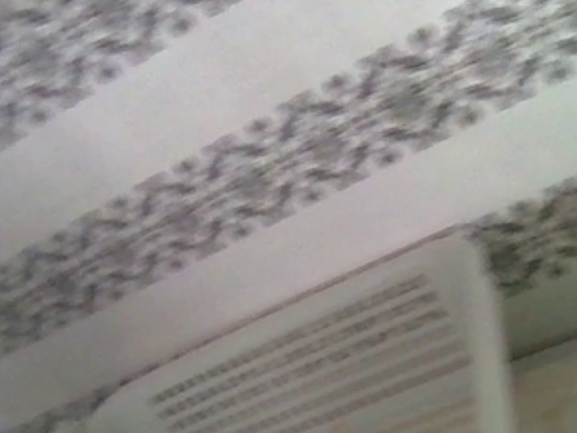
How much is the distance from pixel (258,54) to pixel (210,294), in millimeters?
Approx. 194 millimeters.
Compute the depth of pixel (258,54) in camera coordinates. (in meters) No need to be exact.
Approx. 0.46 meters.
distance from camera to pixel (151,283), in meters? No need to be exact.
Approx. 0.57 meters.
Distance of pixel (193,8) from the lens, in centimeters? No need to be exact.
Approx. 45 centimeters.
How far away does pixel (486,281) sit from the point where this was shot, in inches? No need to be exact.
Approx. 17 inches.
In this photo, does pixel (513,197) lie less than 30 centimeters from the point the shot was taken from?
No.
